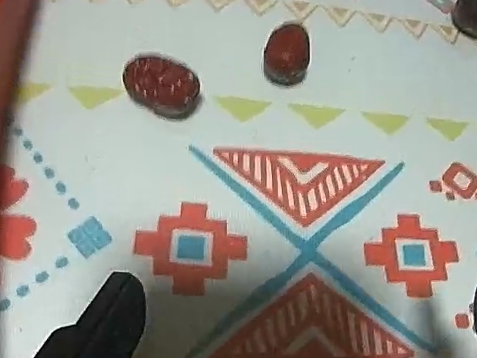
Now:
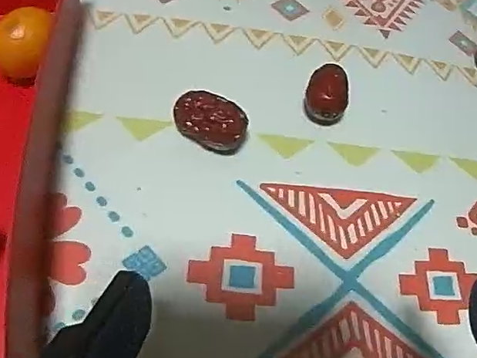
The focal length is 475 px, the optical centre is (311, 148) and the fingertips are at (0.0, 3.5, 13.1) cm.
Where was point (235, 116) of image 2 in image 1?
[184, 77]
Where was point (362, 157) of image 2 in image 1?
[325, 118]
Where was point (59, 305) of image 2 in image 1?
[4, 281]
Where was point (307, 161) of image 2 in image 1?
[265, 124]
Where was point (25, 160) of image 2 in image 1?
out of view
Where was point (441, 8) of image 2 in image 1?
out of view
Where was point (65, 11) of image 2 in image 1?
out of view
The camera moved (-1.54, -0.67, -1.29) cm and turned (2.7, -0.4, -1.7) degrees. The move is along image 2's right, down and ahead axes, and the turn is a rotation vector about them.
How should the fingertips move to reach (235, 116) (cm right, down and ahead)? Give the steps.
Match in image 1: (184, 77)
Lens distortion: small
With the camera's turn undone = (184, 77) rotated by (-2.7, 0.4, 1.7) degrees = (190, 96)
Shift in x = 190 - 235 = -45 px
Pixels from centre = 190 - 311 = -121 px
Depth = (focal length * move right - pixels from centre * move ahead) / shift = (475 * (-1.54) - (-121) * (-1.29)) / (-45) = (-731.5 - 156.09) / (-45) = -887.59 / (-45) = 19.7 cm
Right of the camera = (x - centre x) * depth / focal length = (235 - 311) * 19.7 / 475 = -3.2 cm
Down from the camera = (y - centre y) * depth / focal length = (116 - 148) * 19.7 / 475 = -1.3 cm
From the fingertips = (right, down, depth) - fingertips = (-3.2, -1.3, 19.7) - (0.0, 3.5, 13.1) = (-3.2, -4.8, 6.6) cm
Between the fingers? no
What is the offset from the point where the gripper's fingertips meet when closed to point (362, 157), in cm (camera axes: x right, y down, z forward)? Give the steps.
Match in image 1: (325, 118)
Lens distortion: small
With the camera's turn undone = (325, 118) rotated by (-2.7, 0.4, 1.7) degrees = (329, 141)
Shift in x = 329 - 362 = -33 px
Pixels from centre = 329 - 311 = 18 px
Depth = (focal length * move right - pixels from centre * move ahead) / shift = (475 * (-1.54) - 18 * (-1.29)) / (-33) = (-731.5 - (-23.22)) / (-33) = -708.28 / (-33) = 21.5 cm
Right of the camera = (x - centre x) * depth / focal length = (362 - 311) * 21.5 / 475 = 2.3 cm
Down from the camera = (y - centre y) * depth / focal length = (157 - 148) * 21.5 / 475 = 0.4 cm
From the fingertips = (right, down, depth) - fingertips = (2.3, 0.4, 21.5) - (0.0, 3.5, 13.1) = (2.3, -3.1, 8.4) cm
Between the fingers? no
